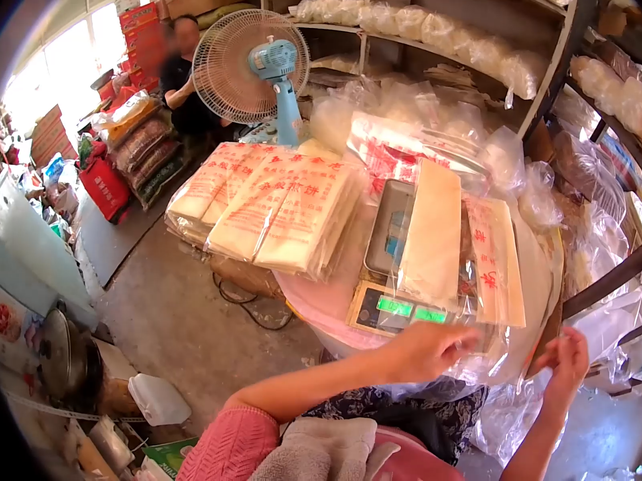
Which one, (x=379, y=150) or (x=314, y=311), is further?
(x=379, y=150)

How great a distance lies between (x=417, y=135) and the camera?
2.167 feet

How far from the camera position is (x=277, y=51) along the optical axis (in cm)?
52.0

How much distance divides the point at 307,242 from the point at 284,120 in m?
0.492

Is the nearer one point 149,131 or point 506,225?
point 506,225

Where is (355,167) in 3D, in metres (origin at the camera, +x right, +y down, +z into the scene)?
(0.082, -0.177, 0.579)

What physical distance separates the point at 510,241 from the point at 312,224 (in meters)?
0.414

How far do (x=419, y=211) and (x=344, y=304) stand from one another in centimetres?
24.1

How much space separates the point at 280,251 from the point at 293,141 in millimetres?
481

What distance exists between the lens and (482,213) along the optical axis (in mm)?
454

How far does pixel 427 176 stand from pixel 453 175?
76 millimetres

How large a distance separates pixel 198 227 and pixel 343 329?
48.5cm

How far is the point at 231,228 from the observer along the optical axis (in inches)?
17.98

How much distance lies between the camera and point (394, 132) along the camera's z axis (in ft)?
2.179

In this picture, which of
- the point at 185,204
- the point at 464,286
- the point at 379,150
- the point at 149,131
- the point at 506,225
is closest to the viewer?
the point at 464,286

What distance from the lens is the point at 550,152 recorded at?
0.671 meters

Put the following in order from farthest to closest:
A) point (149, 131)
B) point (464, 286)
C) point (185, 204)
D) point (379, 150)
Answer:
point (149, 131), point (379, 150), point (185, 204), point (464, 286)

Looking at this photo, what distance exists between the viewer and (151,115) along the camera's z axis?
1142mm

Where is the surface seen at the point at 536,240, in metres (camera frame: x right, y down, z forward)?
(0.656, -0.003, 0.548)

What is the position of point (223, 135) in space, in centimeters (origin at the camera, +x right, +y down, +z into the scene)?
(-69.3, -72.1, 151.3)

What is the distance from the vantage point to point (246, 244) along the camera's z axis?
439 mm

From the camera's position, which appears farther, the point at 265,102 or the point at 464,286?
the point at 265,102

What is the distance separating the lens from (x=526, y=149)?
912mm
